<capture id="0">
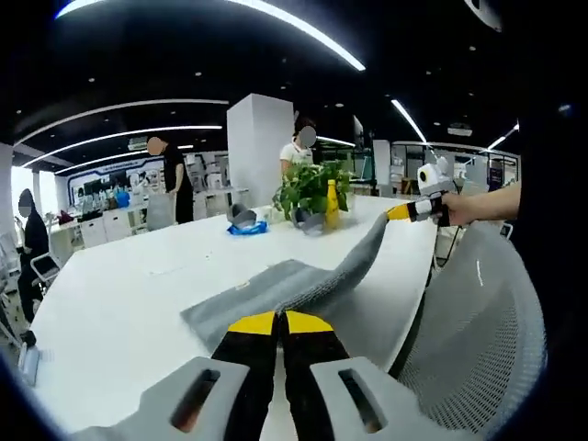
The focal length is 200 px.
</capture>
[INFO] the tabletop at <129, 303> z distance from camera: 1 foot
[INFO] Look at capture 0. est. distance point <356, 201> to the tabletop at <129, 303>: 5 feet
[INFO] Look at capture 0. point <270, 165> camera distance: 12 feet
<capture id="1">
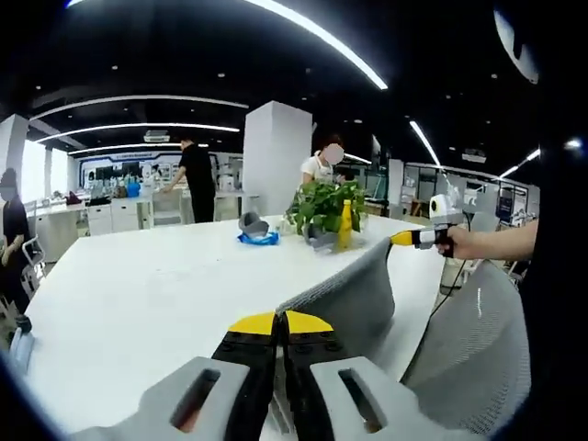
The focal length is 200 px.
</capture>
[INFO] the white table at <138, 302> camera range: 1 foot
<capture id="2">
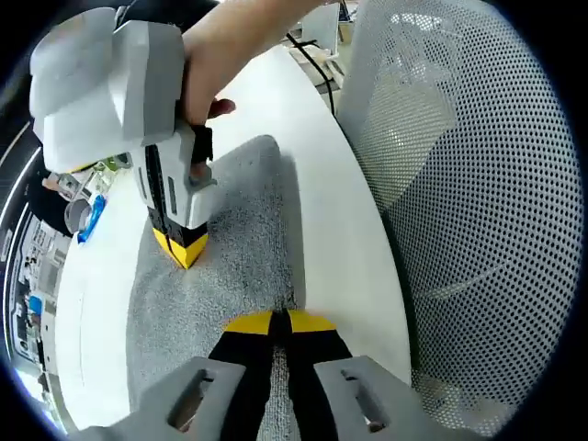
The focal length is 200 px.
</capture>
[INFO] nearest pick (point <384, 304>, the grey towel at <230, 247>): point <384, 304>
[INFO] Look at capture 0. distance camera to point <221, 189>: 11 feet
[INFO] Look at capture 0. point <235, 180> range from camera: 13 feet
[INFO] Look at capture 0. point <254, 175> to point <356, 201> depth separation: 6 feet
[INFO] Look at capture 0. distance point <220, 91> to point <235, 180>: 6 feet
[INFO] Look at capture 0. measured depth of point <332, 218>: 3 feet
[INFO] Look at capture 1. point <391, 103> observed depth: 9 feet
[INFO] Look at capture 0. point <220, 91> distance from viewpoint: 10 feet
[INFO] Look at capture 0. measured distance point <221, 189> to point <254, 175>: 2 feet
